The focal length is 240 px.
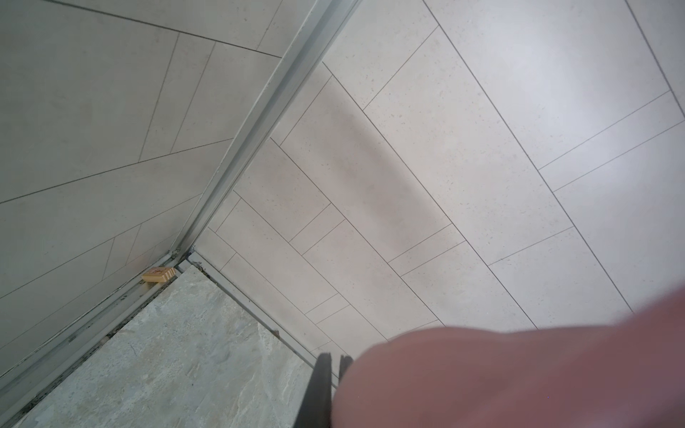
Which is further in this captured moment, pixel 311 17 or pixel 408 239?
pixel 408 239

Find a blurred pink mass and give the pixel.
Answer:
[519, 370]

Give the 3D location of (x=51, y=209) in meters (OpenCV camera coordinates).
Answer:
(-0.226, -0.014, 0.193)

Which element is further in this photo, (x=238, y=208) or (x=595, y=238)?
(x=238, y=208)

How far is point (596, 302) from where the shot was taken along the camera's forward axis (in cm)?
37.4

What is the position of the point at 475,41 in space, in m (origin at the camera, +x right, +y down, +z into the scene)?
(0.163, -0.197, 0.271)

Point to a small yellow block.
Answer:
[159, 275]

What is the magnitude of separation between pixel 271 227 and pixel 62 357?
1.169 feet

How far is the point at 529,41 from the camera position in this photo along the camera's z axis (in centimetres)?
25.9

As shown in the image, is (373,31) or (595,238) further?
(595,238)

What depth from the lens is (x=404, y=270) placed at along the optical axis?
1.463 feet

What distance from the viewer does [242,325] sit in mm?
535

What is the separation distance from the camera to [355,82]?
0.32 meters

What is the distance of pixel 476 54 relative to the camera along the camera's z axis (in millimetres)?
276

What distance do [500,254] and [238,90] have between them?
1.440 ft

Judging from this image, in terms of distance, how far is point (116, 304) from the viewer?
1.435 ft

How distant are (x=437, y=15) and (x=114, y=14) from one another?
11.74 inches

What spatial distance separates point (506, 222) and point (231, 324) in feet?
1.78

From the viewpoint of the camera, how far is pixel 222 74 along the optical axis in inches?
9.54
